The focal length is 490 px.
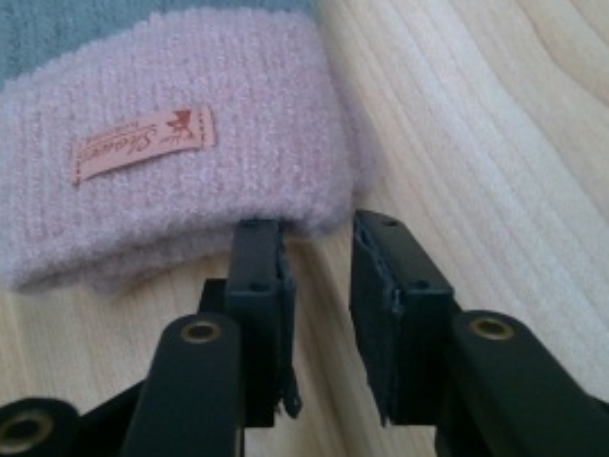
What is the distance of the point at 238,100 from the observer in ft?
0.379

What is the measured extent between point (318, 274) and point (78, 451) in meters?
0.079

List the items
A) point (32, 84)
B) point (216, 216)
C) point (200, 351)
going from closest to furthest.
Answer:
point (200, 351)
point (216, 216)
point (32, 84)

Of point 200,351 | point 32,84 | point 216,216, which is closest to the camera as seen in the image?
point 200,351

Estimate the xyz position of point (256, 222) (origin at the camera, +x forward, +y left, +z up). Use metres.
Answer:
(0.096, 0.009, 0.001)

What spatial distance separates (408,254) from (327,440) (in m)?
0.058

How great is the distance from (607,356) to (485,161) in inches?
2.11

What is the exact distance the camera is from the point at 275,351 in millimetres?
73

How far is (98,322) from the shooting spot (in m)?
0.126

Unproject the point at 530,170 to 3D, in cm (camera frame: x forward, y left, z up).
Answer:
(13.0, -5.8, 1.5)

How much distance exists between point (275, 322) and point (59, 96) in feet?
0.289

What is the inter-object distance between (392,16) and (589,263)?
0.085 meters

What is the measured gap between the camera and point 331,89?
0.109 m

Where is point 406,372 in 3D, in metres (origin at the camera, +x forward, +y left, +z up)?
(0.076, -0.015, -0.022)

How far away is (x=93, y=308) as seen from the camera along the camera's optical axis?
0.418 ft

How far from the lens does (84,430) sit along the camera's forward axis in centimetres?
5.7

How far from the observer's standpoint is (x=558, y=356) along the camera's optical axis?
11.8 centimetres

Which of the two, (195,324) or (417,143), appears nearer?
(195,324)

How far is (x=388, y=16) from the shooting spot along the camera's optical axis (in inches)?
5.64

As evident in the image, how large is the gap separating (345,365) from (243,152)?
5.6 cm

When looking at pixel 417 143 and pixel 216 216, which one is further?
pixel 417 143

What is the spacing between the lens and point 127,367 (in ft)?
0.404
